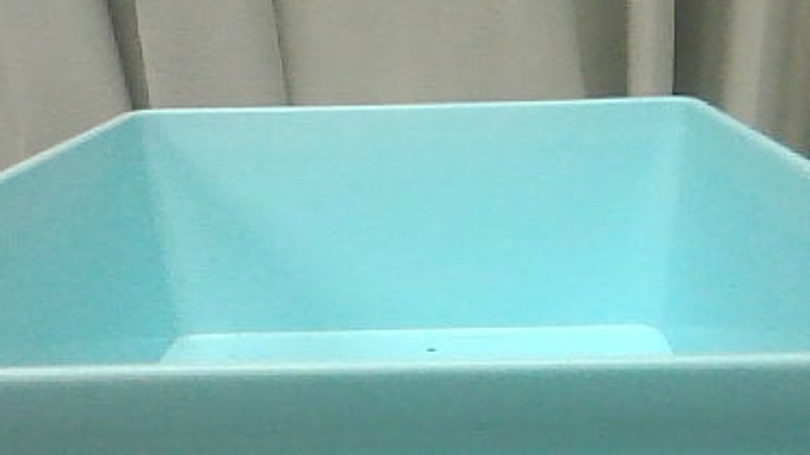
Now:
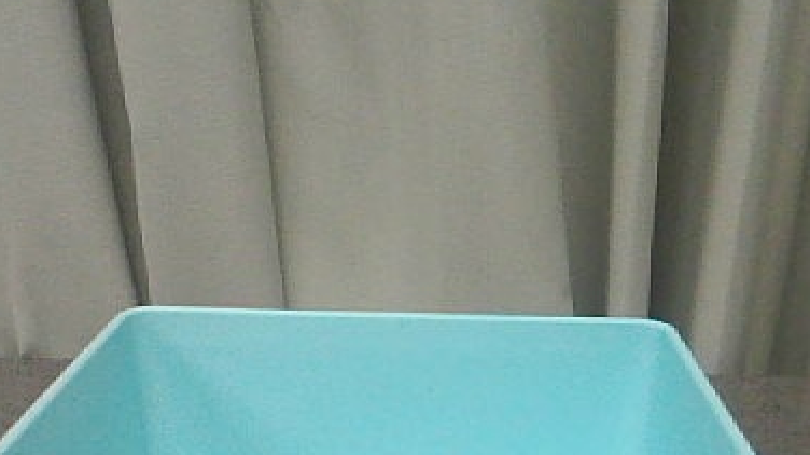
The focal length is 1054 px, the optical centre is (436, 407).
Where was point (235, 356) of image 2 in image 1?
[246, 158]
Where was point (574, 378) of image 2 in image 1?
[598, 164]
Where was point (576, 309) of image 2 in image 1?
hidden
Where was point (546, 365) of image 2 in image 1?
[568, 151]
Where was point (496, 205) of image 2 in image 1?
[510, 50]
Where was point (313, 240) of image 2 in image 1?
[324, 99]
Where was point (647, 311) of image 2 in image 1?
hidden
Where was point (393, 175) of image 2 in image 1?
[402, 24]
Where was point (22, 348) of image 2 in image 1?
hidden
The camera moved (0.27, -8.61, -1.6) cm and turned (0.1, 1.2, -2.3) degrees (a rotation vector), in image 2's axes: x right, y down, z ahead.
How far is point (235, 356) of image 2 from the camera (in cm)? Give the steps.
Same point in image 1: (246, 158)
Lens distortion: small
Without the rotation = (246, 158) rotated by (-0.1, -1.2, 2.3) degrees = (233, 151)
Parallax in y = 151 - 356 = -205 px
Pixels from centre = 151 - 407 = -256 px
Depth = (focal length × move down - pixels from centre × move ahead) / parallax = (1054 × (-8.61) - (-256) × (-1.6)) / (-205) = (-9074.94 - 409.6) / (-205) = -9484.54 / (-205) = 46.3 cm
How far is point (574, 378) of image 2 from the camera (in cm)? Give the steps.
Same point in image 1: (598, 164)
Lens distortion: small
Without the rotation = (598, 164) rotated by (-0.1, -1.2, 2.3) degrees = (585, 173)
Parallax in y = 173 - 378 = -205 px
Pixels from centre = 173 - 407 = -234 px
Depth = (focal length × move down - pixels from centre × move ahead) / parallax = (1054 × (-8.61) - (-234) × (-1.6)) / (-205) = (-9074.94 - 374.4) / (-205) = -9449.34 / (-205) = 46.1 cm
